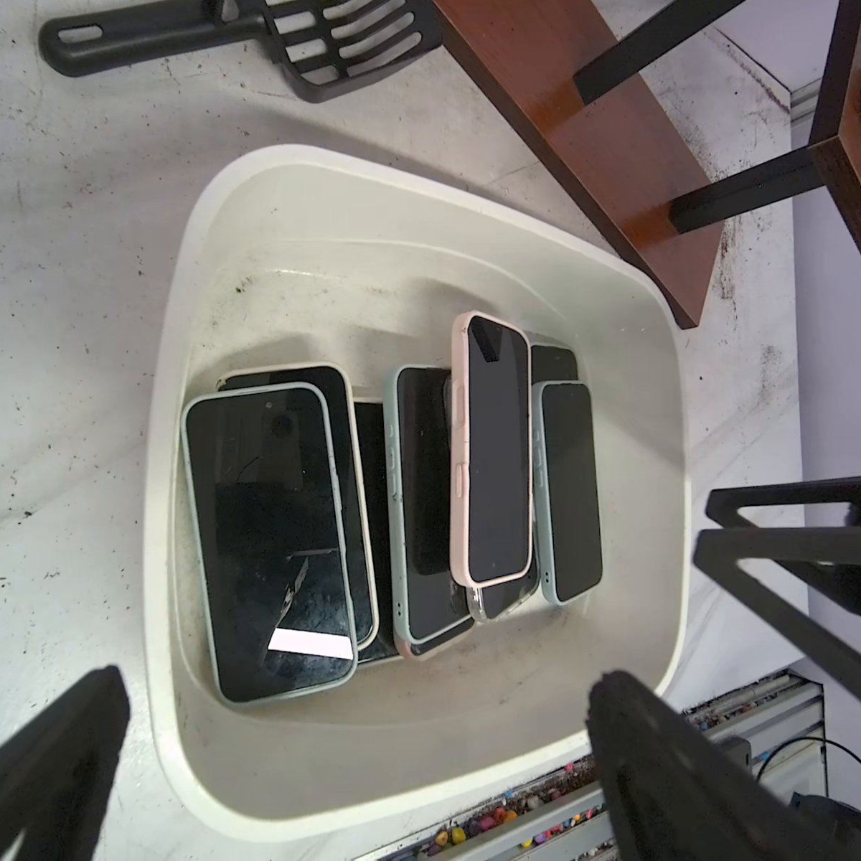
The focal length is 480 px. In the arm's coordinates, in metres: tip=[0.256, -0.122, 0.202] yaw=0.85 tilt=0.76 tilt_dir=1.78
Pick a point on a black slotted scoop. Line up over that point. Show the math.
Black slotted scoop: pixel (339, 43)
Going straight down, the gripper lands at: (195, 567)
Gap right in the picture ≈ 0.078 m
Gap up in the picture ≈ 0.303 m
Picture right, in the arm's axes = (cos(yaw), sin(yaw)) = (cos(0.85), sin(0.85)) = (0.660, 0.751)
Picture up, in the arm's axes = (-sin(yaw), cos(yaw)) = (-0.751, 0.660)
Move = gap right · picture right + gap up · picture up = 0.078 · (0.660, 0.751) + 0.303 · (-0.751, 0.660) = (-0.176, 0.259) m
Goal = tip + move = (0.256, -0.122) + (-0.176, 0.259) = (0.080, 0.137) m
Distance to move = √((-0.176)² + 0.259²) = 0.313 m
Lined up to begin with (within 0.02 m)? 0.313 ≥ 0.02, so no
